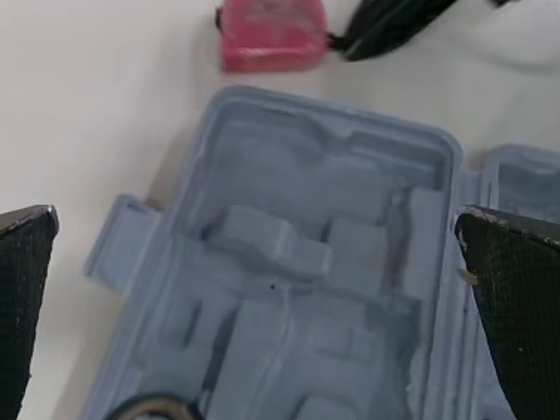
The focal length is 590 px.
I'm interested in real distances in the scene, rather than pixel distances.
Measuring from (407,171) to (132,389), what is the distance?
0.517 feet

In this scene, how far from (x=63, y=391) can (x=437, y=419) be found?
14.5cm

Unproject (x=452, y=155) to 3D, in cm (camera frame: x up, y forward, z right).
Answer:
(2.5, 27.2, 7.6)

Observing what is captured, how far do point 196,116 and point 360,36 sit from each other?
97mm

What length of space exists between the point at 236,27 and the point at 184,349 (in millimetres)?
173

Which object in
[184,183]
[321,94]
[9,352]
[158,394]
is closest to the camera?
[9,352]

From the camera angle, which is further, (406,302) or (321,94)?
(321,94)

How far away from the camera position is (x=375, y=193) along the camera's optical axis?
27.7cm

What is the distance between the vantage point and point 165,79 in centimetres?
31.7

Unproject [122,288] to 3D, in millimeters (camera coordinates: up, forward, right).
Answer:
(-32, 233, -64)

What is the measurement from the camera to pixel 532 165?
0.27 m

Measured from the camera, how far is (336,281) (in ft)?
0.83

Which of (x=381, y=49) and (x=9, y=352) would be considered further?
(x=381, y=49)

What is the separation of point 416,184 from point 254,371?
11.5 centimetres

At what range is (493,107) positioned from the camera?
31.1 centimetres

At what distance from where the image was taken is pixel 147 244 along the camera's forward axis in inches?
9.64

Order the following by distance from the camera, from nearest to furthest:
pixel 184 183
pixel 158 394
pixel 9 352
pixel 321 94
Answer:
pixel 9 352
pixel 158 394
pixel 184 183
pixel 321 94

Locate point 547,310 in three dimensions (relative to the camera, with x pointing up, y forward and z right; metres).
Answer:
(-0.013, 0.082, 0.035)

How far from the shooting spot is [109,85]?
315 mm

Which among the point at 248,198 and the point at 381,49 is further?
the point at 381,49

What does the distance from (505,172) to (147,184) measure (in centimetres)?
16.5

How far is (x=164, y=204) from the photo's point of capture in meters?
0.28

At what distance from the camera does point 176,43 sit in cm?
33.1
